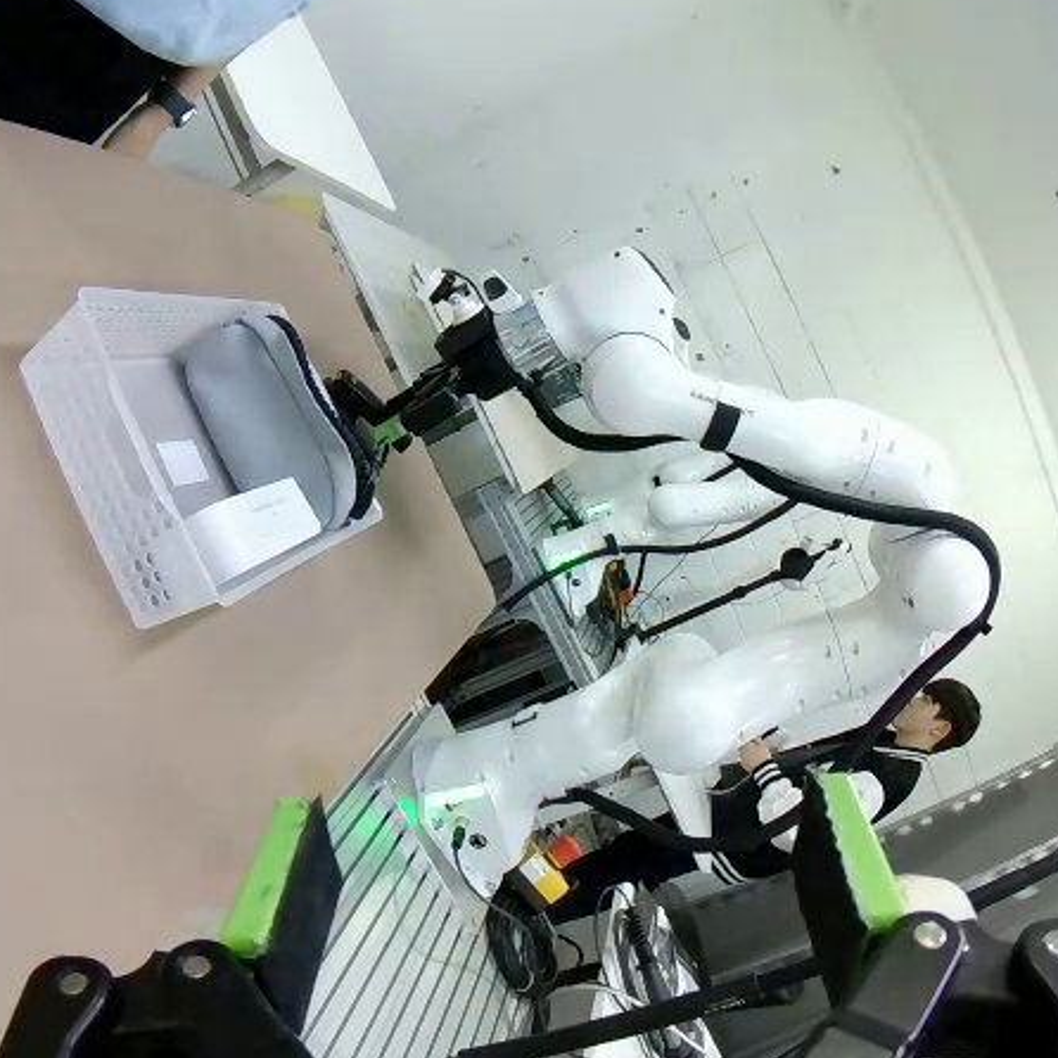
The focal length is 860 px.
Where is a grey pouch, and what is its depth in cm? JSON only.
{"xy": [266, 411], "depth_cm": 66.2}
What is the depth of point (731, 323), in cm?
321.4
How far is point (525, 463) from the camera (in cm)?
205.8
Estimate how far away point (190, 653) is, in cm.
54.7
